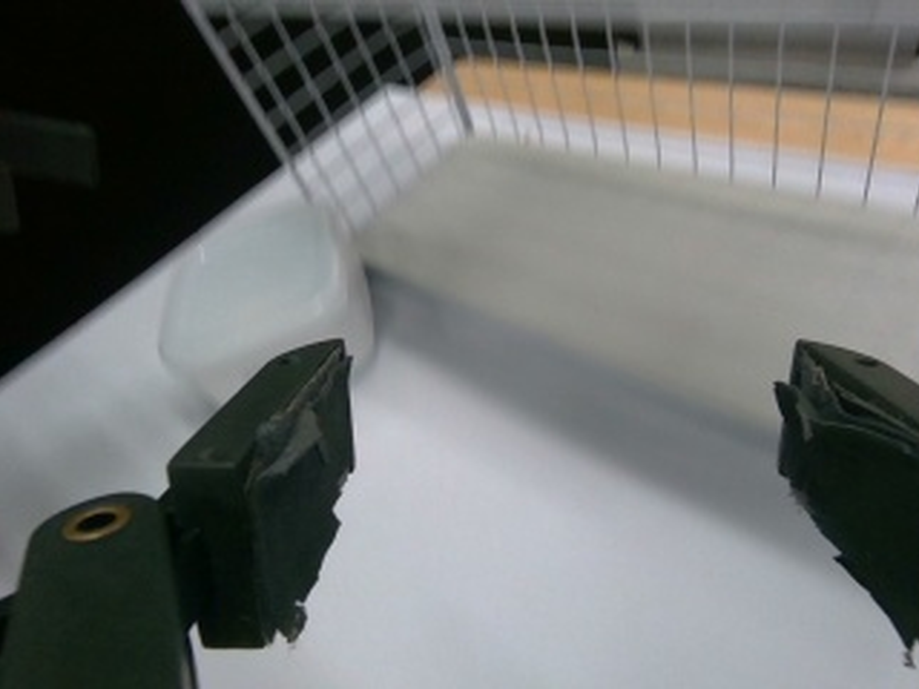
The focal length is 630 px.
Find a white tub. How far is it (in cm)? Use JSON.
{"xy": [265, 294], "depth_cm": 35.3}
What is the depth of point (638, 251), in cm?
36.4
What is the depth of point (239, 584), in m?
0.069
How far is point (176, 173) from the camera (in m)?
0.735
